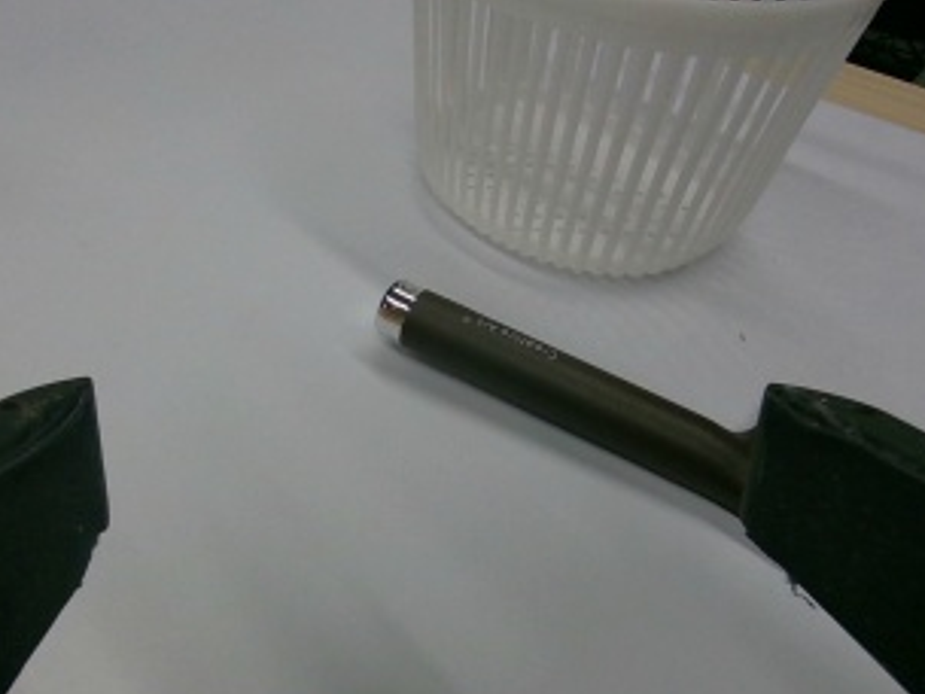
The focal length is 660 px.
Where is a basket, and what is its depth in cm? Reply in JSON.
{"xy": [619, 135], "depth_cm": 18.0}
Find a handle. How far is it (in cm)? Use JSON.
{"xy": [546, 375], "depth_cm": 18.1}
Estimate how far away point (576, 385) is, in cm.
17.9
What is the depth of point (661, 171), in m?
0.188
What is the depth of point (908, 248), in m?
0.236
